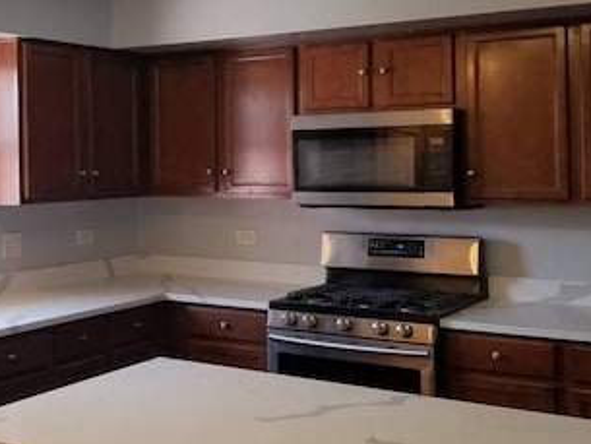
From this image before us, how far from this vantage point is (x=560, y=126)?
12.2ft

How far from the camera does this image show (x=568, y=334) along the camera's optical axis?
11.4 feet

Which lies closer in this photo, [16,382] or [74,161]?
[16,382]

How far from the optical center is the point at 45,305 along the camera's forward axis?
3.88 meters

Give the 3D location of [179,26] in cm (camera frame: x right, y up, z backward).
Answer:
(-56, 94, -429)

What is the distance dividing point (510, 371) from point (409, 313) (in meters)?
0.42

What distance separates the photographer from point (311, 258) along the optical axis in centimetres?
460

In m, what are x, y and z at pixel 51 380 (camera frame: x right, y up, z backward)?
(-0.99, -0.65, -3.66)

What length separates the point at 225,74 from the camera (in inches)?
176

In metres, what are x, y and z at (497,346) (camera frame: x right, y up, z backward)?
(0.75, -0.46, -3.60)

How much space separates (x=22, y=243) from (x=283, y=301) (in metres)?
1.31

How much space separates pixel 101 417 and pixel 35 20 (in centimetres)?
236

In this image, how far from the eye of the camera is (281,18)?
4.04 meters

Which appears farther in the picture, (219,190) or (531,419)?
(219,190)

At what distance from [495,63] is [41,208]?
2.22m

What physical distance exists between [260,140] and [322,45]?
0.55 metres

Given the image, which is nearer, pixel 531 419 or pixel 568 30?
pixel 531 419

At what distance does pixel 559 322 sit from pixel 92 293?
202 cm

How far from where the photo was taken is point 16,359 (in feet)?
11.4

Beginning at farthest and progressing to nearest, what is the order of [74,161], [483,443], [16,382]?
[74,161], [16,382], [483,443]

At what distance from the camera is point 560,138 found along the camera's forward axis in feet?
12.3

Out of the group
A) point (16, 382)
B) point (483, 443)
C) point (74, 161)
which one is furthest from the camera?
point (74, 161)

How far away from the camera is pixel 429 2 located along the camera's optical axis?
3.73 metres
